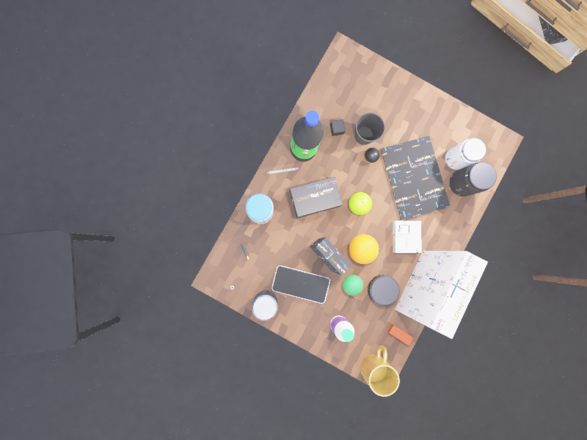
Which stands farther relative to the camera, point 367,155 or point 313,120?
point 367,155

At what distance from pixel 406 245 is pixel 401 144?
11.60 inches

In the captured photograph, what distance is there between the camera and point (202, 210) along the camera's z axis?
2056 millimetres

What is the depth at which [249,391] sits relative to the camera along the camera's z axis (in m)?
2.010

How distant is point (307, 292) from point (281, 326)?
0.121m

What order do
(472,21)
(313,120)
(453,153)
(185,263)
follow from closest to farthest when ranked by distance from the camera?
1. (313,120)
2. (453,153)
3. (185,263)
4. (472,21)

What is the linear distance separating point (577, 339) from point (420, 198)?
1484 millimetres

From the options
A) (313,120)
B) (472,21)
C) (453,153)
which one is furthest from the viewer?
(472,21)

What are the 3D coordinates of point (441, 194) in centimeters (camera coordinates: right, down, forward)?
(42.8, -7.3, 124.1)

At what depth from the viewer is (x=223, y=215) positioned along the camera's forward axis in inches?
81.06

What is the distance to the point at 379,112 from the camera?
4.129 feet

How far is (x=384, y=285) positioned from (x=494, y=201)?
48.15 inches

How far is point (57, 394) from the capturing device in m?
1.973

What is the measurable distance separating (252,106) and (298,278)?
116.5cm

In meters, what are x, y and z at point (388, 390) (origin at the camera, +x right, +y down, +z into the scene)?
(0.248, 0.445, 1.119)

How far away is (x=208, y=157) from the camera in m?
2.074

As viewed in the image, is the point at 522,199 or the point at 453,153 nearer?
the point at 453,153

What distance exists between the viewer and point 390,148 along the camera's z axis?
1243 millimetres

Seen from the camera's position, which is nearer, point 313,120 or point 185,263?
point 313,120

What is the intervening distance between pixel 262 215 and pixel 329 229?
236 mm

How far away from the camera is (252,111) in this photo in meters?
2.098

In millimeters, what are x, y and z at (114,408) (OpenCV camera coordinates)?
(-829, 870, 1980)

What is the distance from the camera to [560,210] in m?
2.132
